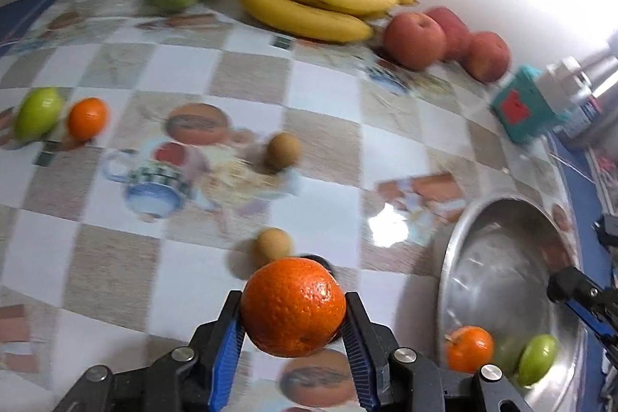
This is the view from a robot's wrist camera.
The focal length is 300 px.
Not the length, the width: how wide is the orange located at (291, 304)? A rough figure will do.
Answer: That'd be about 4 cm.
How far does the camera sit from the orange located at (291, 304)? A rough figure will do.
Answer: 9 cm or so.
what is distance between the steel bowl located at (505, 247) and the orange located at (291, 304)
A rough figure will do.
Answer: It's about 25 cm.
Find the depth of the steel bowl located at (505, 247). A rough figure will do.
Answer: Around 23 cm.
